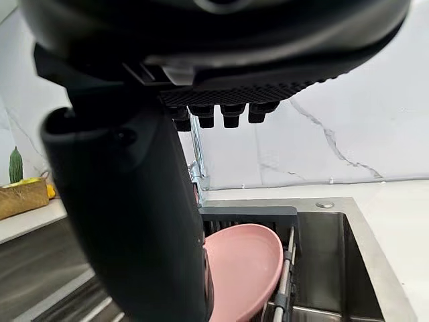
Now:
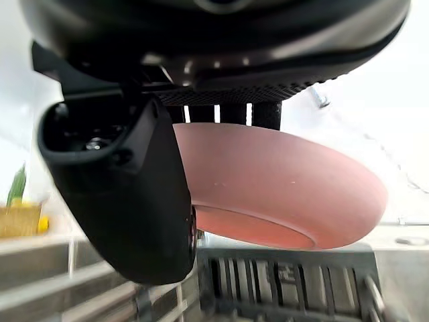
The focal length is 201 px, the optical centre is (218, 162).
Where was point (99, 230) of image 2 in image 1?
on the gripper
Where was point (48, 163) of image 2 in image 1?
on the gripper
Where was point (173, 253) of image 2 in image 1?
on the gripper
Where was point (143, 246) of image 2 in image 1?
on the gripper
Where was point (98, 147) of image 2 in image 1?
on the gripper
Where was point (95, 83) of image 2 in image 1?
on the gripper
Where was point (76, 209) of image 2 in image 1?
on the gripper
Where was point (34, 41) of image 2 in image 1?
on the gripper
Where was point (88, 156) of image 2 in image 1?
on the gripper
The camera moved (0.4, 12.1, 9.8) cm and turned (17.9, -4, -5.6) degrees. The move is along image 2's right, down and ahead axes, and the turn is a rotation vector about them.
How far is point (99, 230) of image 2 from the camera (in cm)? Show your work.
Same point in image 1: it moves with the camera, so can't triangulate
Depth by eye ≈ 5.5 cm
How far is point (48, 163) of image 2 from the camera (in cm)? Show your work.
Same point in image 1: it moves with the camera, so can't triangulate
Depth by eye ≈ 4.4 cm
